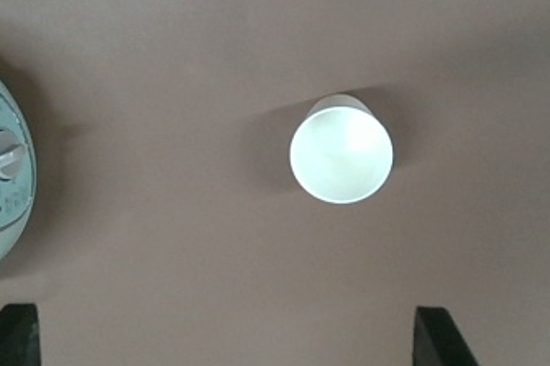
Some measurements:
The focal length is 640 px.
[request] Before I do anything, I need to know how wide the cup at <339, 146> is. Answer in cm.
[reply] Approximately 7.6 centimeters
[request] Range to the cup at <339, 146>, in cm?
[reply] Approximately 48.0 centimeters
